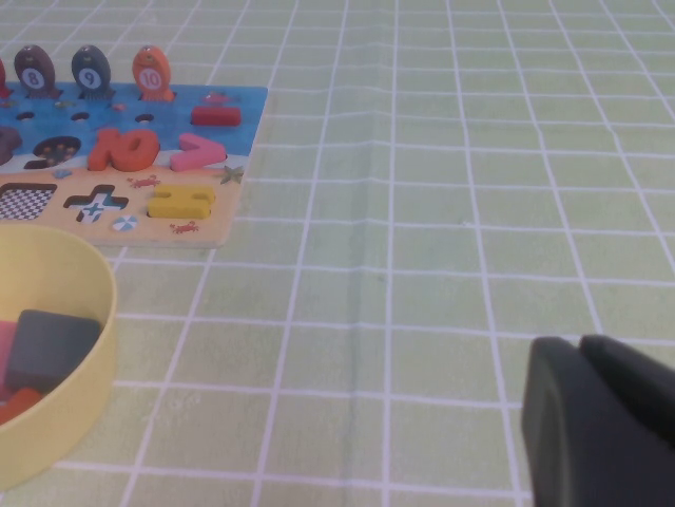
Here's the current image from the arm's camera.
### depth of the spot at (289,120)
Its depth is about 47.3 centimetres.

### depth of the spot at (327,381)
Its depth is about 28.9 centimetres.

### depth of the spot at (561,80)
Its depth is about 49.9 centimetres.

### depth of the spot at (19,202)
Its depth is about 40.2 centimetres.

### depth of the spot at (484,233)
Its depth is about 36.3 centimetres.

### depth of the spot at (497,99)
Its depth is about 48.1 centimetres.

